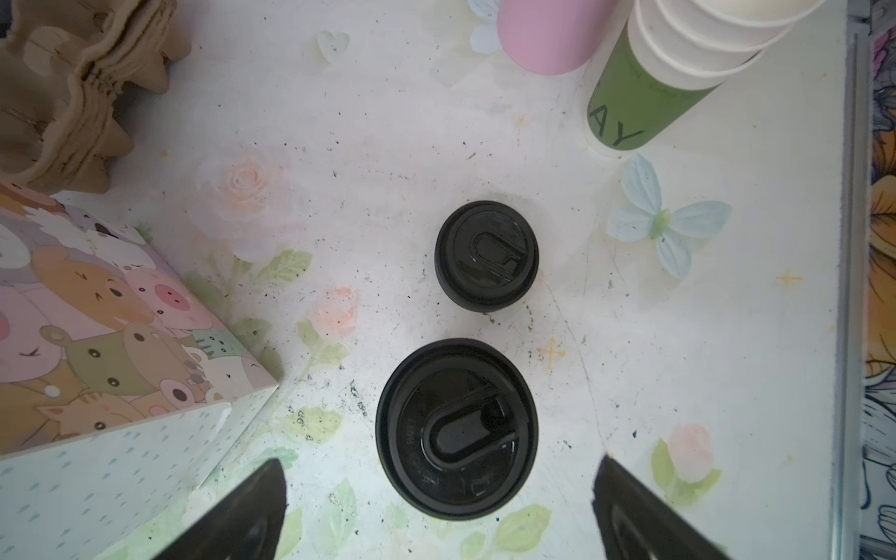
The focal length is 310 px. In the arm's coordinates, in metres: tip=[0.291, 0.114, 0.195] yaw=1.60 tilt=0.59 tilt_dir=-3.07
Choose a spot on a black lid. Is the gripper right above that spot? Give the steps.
Black lid: at (455, 413)
Spot straight below the gripper: (439, 419)
Error right in the picture ~ 0.008 m
Error up in the picture ~ 0.003 m
Picture right, in the arm's axes = (cos(yaw), sin(yaw)) = (cos(1.60), sin(1.60)) = (-0.029, 1.000)
Picture up, in the arm's axes = (-sin(yaw), cos(yaw)) = (-1.000, -0.029)
Move = error right * picture right + error up * picture up = 0.008 * (-0.029, 1.000) + 0.003 * (-1.000, -0.029) = (-0.003, 0.008) m
Target = tip + move = (0.291, 0.114) + (-0.003, 0.008) = (0.288, 0.122) m
Length of the move = sqrt((-0.003)**2 + 0.008**2) = 0.009 m
Lined up (within 0.02 m)? 0.009 < 0.02, so yes
